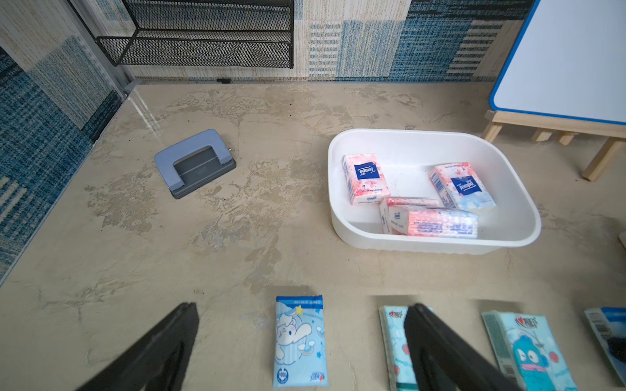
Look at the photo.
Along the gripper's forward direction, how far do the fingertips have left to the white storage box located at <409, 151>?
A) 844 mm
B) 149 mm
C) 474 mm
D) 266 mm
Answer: D
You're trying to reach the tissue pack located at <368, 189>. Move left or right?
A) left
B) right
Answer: B
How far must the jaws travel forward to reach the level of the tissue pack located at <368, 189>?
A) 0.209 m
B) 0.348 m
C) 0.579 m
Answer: A
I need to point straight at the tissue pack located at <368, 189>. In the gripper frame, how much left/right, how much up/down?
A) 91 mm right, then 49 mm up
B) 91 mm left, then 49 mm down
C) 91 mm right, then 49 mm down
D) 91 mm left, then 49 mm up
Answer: C
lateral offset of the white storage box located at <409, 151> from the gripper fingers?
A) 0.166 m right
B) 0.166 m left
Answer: A
